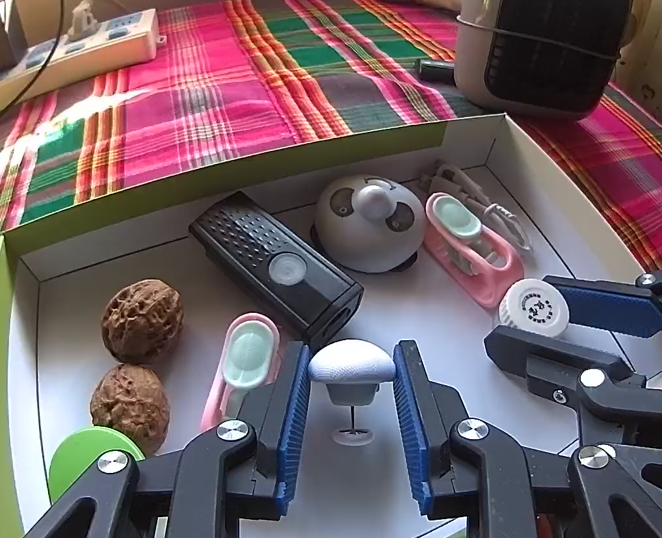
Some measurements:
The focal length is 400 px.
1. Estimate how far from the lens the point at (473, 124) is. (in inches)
6.9 inches.
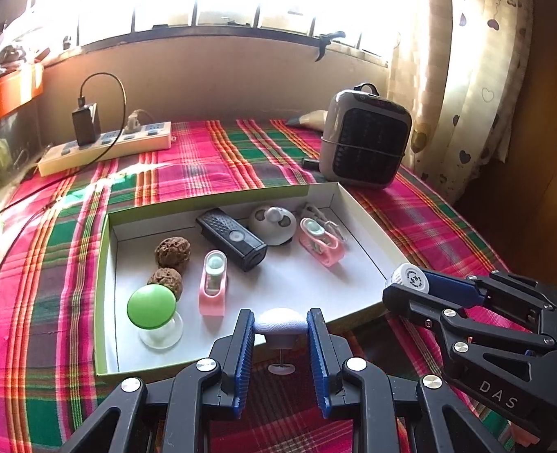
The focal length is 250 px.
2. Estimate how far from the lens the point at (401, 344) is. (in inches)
6.8 inches.
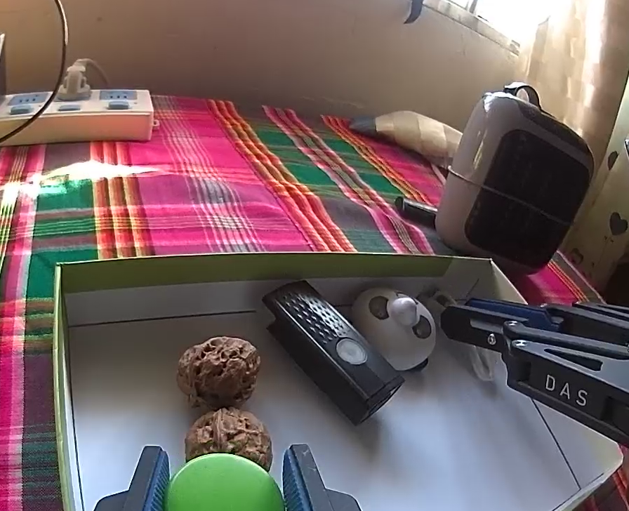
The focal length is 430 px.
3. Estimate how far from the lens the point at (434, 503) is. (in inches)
6.0 inches.
